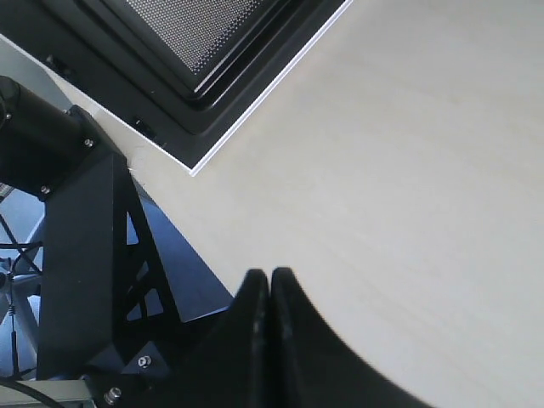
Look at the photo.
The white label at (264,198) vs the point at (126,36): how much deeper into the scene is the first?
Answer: No white label in view, so I can't say.
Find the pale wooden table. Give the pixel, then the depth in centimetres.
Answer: (408,169), 35.0 cm
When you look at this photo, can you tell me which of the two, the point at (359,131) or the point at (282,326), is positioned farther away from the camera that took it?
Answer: the point at (359,131)
